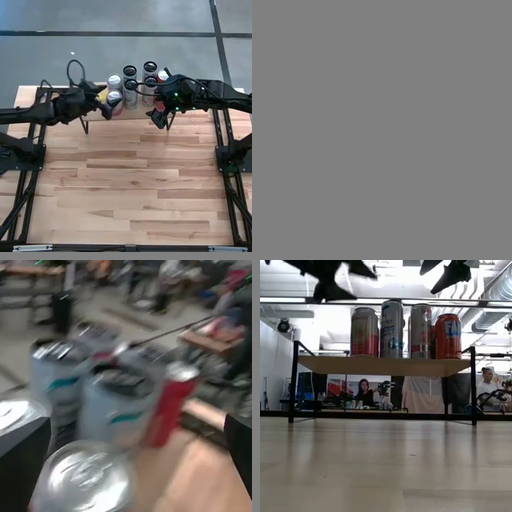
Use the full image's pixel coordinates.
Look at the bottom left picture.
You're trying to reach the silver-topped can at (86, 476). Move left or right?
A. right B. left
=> B
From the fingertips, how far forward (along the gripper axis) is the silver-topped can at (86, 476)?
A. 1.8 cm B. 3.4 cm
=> A
